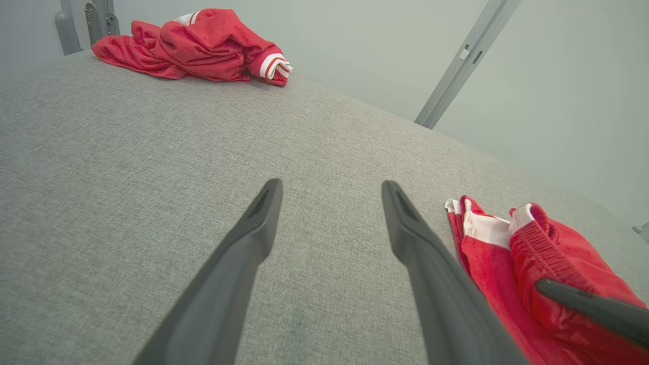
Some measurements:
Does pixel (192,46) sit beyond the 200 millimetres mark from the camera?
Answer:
yep
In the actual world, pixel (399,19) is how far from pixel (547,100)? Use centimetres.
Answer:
approximately 49.6 centimetres
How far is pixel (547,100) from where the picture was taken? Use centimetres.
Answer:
approximately 69.2 centimetres
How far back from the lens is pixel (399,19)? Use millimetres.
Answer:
approximately 622 millimetres
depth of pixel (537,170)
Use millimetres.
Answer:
approximately 823 millimetres
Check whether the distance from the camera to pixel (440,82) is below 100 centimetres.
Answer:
yep
